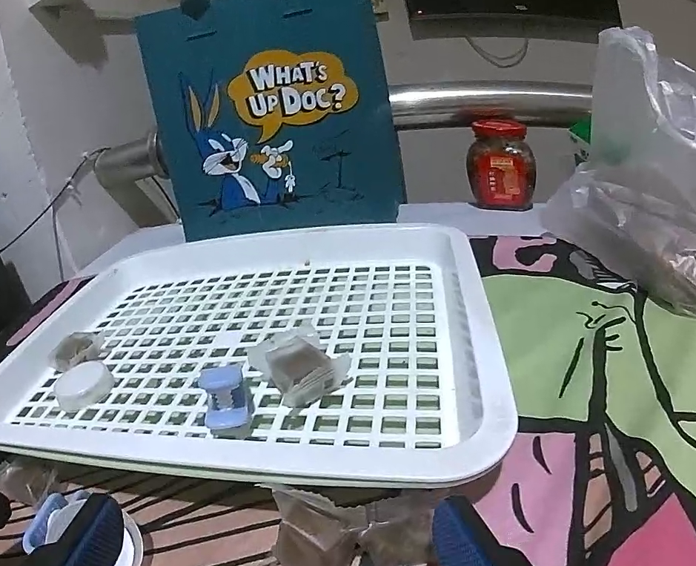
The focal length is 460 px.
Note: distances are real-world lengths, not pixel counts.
The segment joining pixel (27, 104) and pixel (486, 287) has a length of 58.0cm.
The difference in camera distance, pixel (254, 167) minus pixel (355, 41), is 7.4cm.
Comparing how far pixel (196, 116) and pixel (83, 365) are from the camera, the nearer is pixel (83, 365).
Along the camera's viewing axis, pixel (27, 104) is 46.0cm out.
Depth comparison of pixel (130, 283) and pixel (486, 287): the farther is pixel (130, 283).
Between pixel (130, 283) and pixel (196, 116), the distance is 21.6cm.
